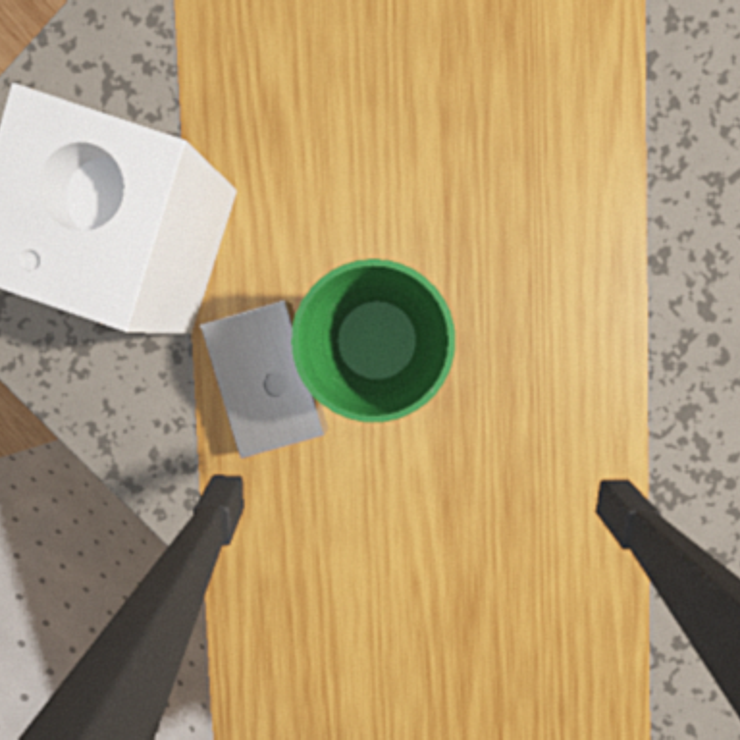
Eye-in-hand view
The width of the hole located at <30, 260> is 1cm.
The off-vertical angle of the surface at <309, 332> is 8°.
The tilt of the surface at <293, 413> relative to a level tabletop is 0°.
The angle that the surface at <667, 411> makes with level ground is 0°.
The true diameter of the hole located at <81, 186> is 4cm.
